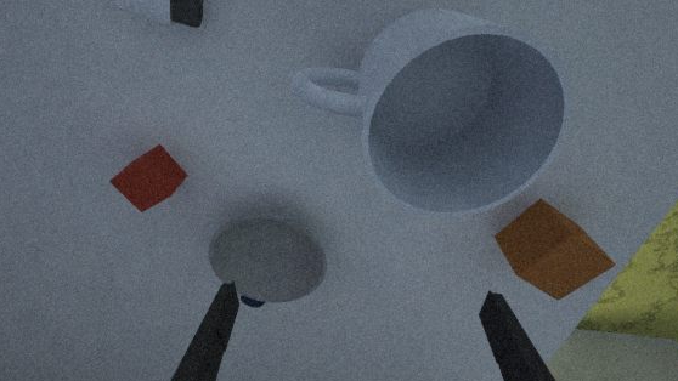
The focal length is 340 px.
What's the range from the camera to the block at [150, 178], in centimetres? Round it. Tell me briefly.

I'd say 23 centimetres.

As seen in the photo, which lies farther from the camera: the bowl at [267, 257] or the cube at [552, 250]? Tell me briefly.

The bowl, it's more distant.

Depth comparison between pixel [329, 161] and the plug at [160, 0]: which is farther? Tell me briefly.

Pixel [329, 161] is more distant.

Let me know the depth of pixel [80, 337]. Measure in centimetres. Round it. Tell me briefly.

About 38 centimetres.

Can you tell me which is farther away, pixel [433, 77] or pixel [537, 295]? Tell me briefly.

Pixel [537, 295] is farther.

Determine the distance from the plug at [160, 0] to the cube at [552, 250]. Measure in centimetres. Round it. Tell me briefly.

Around 29 centimetres, point to point.

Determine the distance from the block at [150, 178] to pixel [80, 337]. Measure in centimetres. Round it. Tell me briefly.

Close to 29 centimetres.

